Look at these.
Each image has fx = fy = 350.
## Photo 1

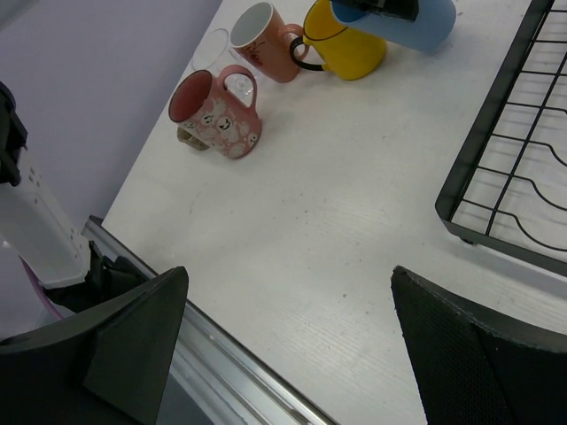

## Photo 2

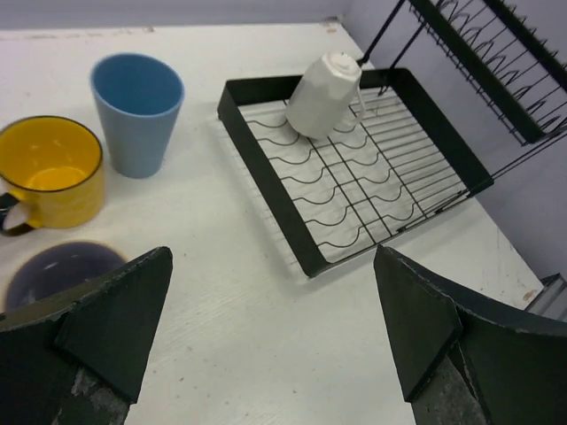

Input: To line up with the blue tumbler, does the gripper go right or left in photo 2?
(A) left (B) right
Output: (A) left
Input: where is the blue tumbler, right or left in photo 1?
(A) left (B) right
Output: (B) right
